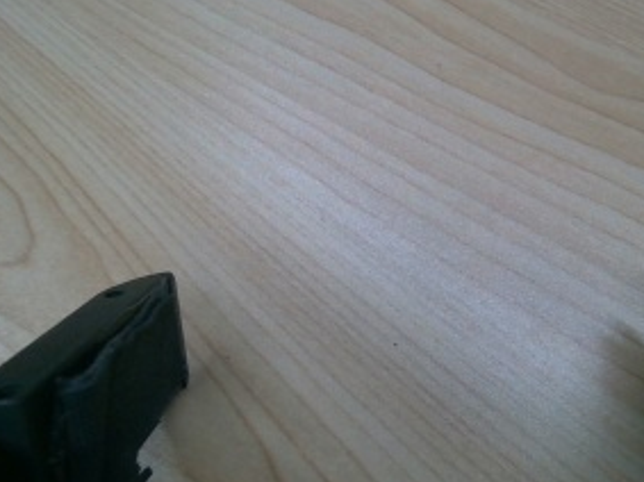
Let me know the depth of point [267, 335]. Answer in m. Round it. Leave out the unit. 0.12
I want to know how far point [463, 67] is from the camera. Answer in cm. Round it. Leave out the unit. 15
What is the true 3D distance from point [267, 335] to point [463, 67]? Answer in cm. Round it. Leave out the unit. 10
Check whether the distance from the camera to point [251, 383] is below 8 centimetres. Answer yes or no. No.
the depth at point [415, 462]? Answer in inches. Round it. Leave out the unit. 4
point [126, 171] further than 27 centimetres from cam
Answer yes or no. No.
